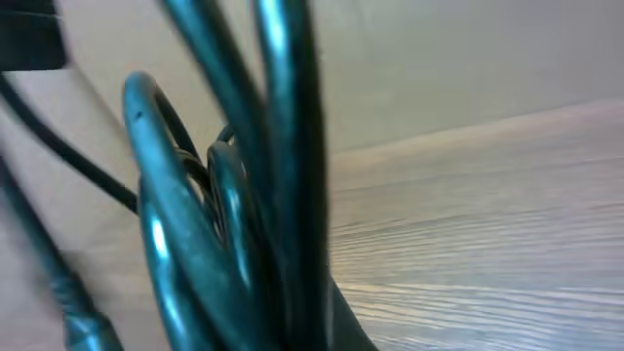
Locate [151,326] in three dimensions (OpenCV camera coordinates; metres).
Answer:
(-0.264, 0.255, 0.526)

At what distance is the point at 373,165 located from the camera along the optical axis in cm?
64.9

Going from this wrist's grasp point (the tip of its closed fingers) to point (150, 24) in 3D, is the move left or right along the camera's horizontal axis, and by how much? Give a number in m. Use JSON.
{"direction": "left", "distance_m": 0.375}

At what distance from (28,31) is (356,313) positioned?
0.390 metres

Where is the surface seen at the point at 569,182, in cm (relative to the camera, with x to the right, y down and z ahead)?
(34.7, 1.2, 41.7)

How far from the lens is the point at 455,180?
0.511 metres

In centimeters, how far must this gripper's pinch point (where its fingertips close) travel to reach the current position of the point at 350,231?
43.1

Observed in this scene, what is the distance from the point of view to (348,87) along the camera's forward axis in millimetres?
671

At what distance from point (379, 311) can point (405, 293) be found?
3.8 cm

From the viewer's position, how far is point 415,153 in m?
0.621

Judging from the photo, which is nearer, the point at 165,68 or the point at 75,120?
the point at 165,68

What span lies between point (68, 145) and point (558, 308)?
3.712 ft

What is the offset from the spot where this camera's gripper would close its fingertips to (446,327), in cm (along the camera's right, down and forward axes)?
(14.5, 12.8, 23.8)

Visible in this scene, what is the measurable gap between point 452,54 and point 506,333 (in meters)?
0.463

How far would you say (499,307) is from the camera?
0.327 metres

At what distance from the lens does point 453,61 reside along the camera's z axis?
0.577 m

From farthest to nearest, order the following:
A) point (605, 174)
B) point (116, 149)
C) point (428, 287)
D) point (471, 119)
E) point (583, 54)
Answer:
point (116, 149) > point (471, 119) > point (583, 54) > point (605, 174) > point (428, 287)

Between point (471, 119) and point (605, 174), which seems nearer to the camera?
point (605, 174)

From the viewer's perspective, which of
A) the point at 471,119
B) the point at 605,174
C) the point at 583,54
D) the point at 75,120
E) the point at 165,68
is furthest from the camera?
the point at 75,120

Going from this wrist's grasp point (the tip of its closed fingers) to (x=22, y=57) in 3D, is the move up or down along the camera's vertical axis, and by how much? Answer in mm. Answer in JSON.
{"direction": "up", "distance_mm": 78}

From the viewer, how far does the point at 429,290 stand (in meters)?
0.375

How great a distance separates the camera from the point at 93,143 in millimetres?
956

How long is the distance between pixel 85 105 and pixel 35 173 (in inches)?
9.20

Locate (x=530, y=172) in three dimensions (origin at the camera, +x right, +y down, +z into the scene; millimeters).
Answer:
(326, -3, 461)

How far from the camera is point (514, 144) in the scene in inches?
20.63

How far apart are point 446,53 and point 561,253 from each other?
0.384 meters

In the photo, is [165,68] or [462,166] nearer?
[462,166]
